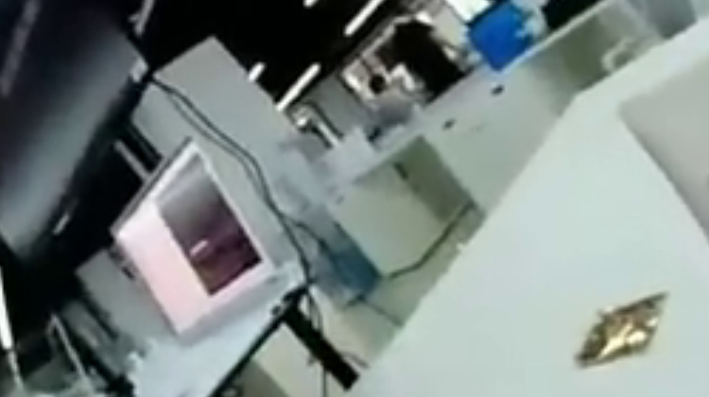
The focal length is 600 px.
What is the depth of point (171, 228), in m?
0.90
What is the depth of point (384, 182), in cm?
387.4
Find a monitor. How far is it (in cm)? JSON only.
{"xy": [185, 236], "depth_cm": 88.8}
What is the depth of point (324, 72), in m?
5.38
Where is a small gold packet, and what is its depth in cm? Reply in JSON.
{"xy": [625, 330], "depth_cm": 38.2}
